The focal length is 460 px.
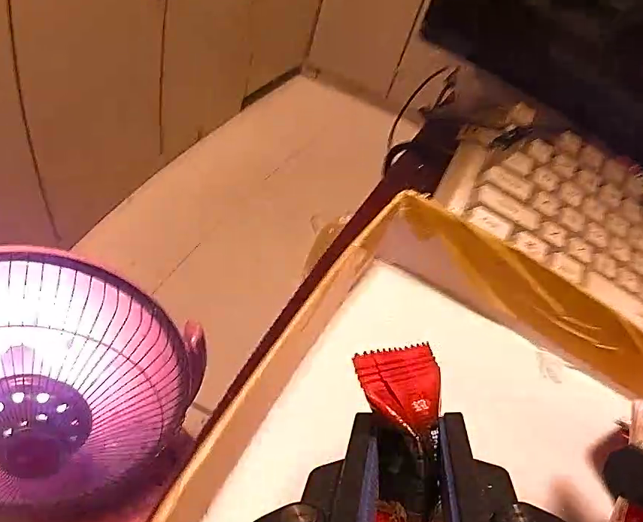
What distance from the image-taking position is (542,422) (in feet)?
0.63

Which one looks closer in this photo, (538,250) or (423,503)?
(423,503)

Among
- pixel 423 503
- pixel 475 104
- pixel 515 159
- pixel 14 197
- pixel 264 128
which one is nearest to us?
pixel 423 503

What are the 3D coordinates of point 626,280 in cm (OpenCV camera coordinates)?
(17.6, 0.8, 23.0)

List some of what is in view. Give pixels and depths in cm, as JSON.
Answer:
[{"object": "red snack packet", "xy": [398, 381], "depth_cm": 10.8}]

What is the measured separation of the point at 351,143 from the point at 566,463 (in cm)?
138.3

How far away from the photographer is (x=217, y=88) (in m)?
1.25

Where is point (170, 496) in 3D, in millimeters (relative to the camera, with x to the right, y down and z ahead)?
(-43, 61, 109)

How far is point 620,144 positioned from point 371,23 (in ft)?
4.42

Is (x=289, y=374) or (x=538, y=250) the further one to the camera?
(x=538, y=250)

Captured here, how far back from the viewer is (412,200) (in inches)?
8.10

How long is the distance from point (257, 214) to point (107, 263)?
16.12 inches

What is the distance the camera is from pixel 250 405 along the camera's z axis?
0.14m

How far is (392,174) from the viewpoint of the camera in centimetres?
28.4

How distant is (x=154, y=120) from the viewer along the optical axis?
1079 mm

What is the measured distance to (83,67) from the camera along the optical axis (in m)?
0.77

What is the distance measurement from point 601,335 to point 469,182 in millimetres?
110

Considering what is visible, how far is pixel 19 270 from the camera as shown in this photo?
0.36 meters
